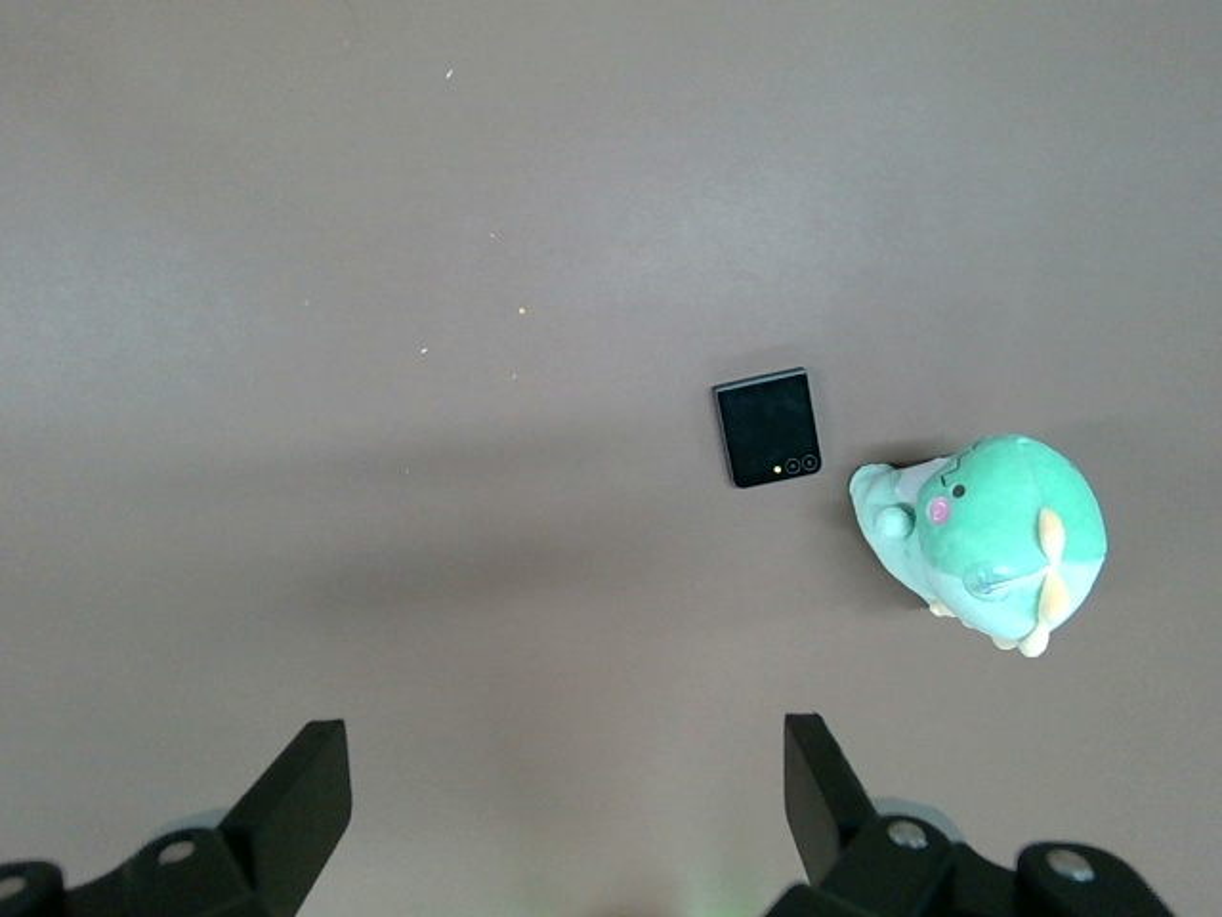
Should a rope on the green plush toy near (993, 537) be pulled leftwards to centre it in the frame? Return JSON.
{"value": "yes"}
A lid slides in horizontally and hides the phone near (768, 430) only after hiding the green plush toy near (993, 537). From which side of the image does it enter: right or left? Return JSON.
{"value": "right"}
